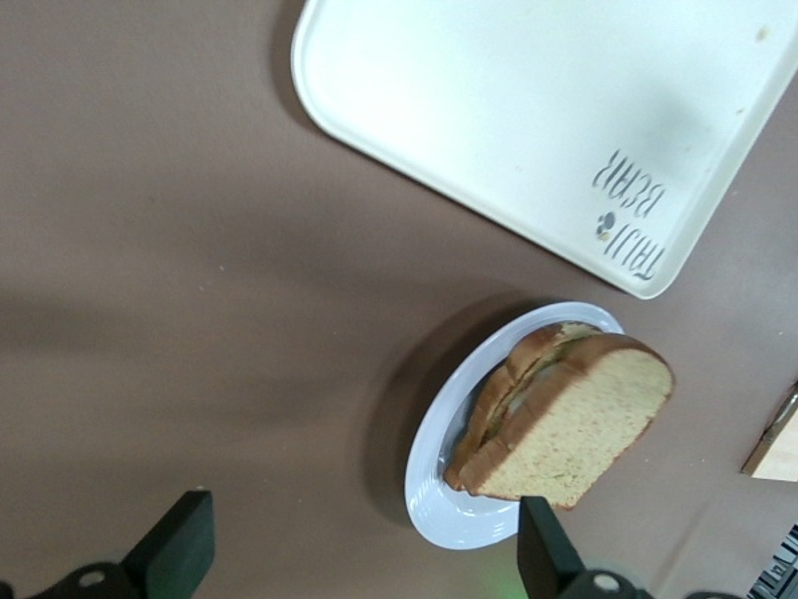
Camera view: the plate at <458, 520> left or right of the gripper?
right
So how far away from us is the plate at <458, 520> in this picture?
40.6 cm
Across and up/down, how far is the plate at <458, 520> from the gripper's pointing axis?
right: 5.6 cm, down: 11.2 cm
